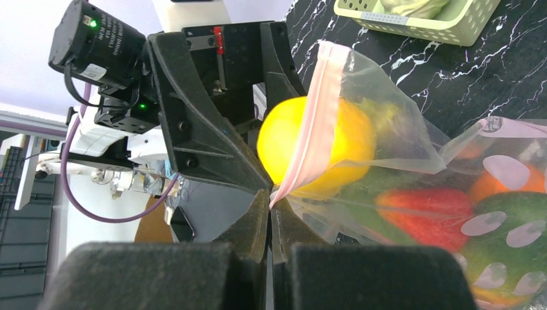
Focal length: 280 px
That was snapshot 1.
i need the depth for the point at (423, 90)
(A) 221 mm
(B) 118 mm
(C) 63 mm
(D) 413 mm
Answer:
(D)
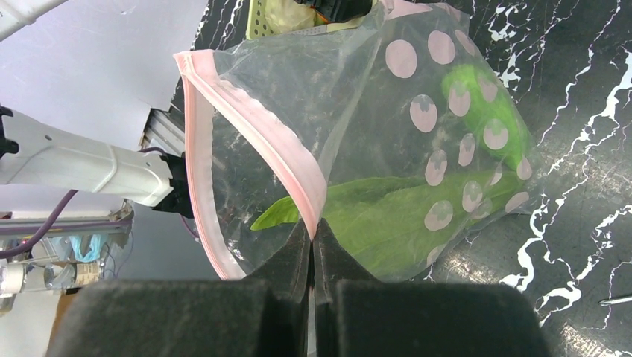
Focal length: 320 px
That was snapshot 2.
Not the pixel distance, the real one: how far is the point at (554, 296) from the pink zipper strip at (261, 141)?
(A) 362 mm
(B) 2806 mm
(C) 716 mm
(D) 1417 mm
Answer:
(A)
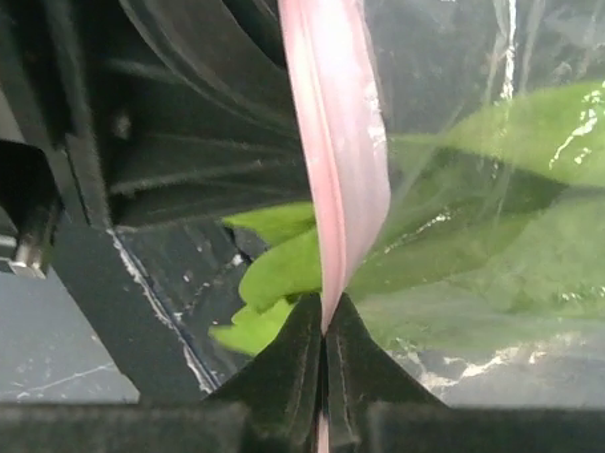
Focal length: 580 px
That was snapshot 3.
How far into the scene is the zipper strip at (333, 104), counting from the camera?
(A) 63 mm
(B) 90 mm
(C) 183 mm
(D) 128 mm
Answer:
(D)
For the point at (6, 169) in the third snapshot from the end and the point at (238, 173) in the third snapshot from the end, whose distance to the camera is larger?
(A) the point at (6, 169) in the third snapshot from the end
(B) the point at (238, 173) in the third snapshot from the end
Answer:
(A)
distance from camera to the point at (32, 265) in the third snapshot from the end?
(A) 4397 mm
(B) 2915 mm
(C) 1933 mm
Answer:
(C)
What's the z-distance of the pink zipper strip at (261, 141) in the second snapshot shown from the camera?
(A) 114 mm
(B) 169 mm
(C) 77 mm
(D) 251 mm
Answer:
(A)
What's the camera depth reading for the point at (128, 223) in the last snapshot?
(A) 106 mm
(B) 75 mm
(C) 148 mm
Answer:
(C)
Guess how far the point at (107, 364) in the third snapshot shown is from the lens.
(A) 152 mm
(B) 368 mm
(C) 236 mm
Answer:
(B)
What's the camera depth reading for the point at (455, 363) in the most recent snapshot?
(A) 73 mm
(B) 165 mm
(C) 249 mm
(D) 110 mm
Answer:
(C)
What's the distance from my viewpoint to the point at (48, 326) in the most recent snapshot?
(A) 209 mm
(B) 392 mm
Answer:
(B)
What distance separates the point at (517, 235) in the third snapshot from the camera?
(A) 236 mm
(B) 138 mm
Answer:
(A)
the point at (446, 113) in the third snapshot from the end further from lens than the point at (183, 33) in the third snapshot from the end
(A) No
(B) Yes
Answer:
(B)
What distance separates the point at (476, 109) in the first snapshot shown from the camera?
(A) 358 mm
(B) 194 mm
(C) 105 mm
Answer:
(A)
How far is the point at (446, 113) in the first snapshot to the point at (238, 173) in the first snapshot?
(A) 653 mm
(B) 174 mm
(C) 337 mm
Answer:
(C)
